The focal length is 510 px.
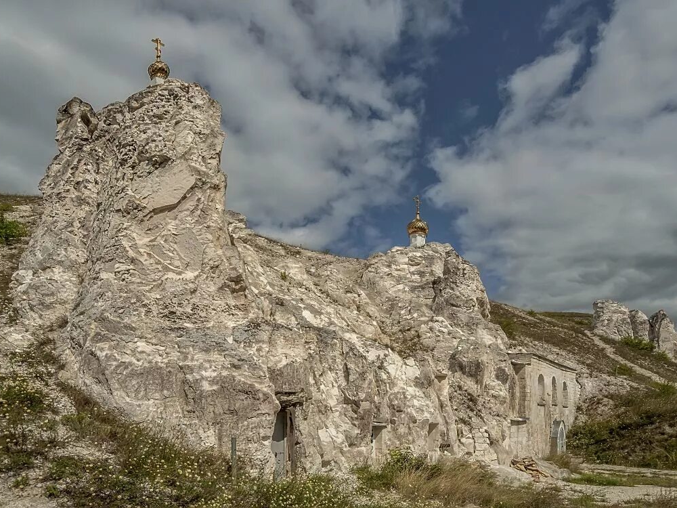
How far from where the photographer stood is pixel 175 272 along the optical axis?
39.7 feet

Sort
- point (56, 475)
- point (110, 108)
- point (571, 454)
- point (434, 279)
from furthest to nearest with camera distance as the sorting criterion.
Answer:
point (571, 454) → point (434, 279) → point (110, 108) → point (56, 475)

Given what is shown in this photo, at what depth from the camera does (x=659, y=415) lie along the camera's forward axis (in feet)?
86.5

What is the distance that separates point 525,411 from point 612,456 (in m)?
7.40

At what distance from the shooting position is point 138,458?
8.83 meters

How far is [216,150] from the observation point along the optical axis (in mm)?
13860

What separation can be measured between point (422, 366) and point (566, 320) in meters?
56.9

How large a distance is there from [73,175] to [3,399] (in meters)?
7.27

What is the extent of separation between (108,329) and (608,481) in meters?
17.5

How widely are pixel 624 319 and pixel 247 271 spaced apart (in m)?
54.9

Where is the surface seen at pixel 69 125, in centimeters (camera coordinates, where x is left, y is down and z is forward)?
(828, -395, 1597)

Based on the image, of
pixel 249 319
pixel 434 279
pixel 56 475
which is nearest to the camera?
pixel 56 475

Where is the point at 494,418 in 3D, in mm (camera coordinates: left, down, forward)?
(-5643, 5962, 18433)

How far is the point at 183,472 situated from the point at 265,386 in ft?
8.70

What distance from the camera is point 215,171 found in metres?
13.6

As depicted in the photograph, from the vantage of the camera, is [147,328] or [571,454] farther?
[571,454]

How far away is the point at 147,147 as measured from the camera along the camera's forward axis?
12883 mm

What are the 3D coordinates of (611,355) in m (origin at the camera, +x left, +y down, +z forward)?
(-25.46, 9.44, 47.30)

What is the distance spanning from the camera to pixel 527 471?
18300 mm

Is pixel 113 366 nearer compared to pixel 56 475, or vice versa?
pixel 56 475

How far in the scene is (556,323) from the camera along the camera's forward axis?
2148 inches

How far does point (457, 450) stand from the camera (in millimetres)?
16796

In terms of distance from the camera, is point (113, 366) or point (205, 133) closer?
point (113, 366)
